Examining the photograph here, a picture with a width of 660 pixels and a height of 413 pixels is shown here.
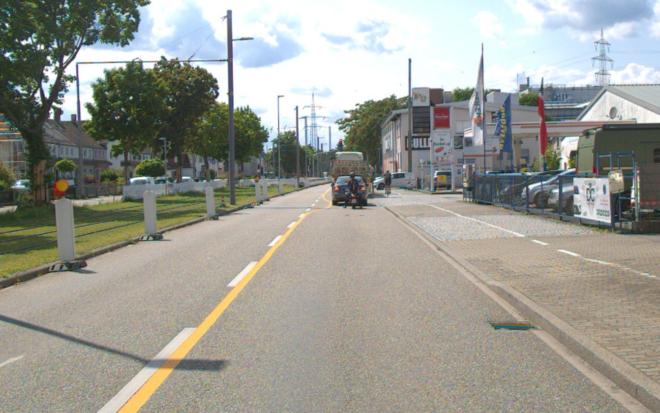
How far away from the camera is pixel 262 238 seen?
19.3 m

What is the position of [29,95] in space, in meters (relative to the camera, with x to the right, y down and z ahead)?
(-16.54, -5.85, 44.19)

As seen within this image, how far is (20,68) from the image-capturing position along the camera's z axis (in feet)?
122

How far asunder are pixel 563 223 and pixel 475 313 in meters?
13.1

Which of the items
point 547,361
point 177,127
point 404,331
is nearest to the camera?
point 547,361

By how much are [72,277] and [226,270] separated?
2522 mm

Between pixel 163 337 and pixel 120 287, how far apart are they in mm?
4028

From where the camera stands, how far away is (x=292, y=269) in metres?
13.0

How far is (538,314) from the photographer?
8657mm

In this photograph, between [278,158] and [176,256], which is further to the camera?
[278,158]

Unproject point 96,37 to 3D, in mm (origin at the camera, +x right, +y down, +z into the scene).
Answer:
(-11877, -8208, 40621)

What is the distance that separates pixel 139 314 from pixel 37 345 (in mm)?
1634

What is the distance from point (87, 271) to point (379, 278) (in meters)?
5.33

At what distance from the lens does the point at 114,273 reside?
13.5m

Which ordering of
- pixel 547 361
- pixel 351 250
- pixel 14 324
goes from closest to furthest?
pixel 547 361 → pixel 14 324 → pixel 351 250

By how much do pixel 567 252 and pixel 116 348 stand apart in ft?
31.4

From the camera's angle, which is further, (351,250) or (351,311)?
(351,250)

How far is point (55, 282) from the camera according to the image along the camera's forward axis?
41.3ft

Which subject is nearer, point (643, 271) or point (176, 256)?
point (643, 271)

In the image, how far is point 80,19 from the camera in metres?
40.2

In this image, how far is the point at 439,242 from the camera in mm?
17642

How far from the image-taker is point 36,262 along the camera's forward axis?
14830mm

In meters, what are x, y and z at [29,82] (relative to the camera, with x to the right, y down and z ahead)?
(-16.85, -6.61, 45.09)
